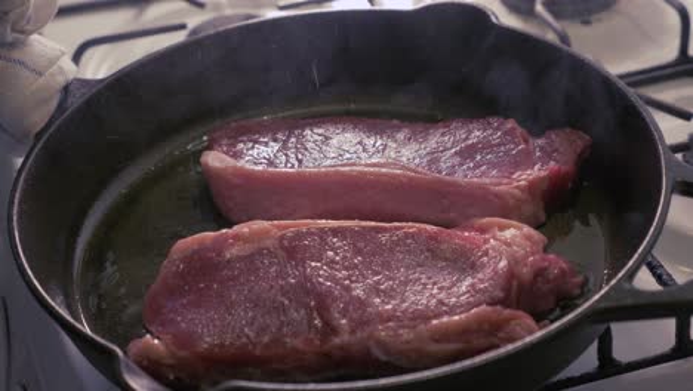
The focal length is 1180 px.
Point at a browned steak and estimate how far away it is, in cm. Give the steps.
Position in the image: (342, 299)
Opposite edges: (147, 317), (582, 277)
Apparent size = √((582 - 147)² + (317 - 277)²) = 437 px
Actual size ≈ 19.5 cm
Depth = focal length × actual size / apparent size = 1180 × 19.5 / 437 = 52.7 cm
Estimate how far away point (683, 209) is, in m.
0.60
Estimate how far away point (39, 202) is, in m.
0.59
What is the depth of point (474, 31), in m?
0.68
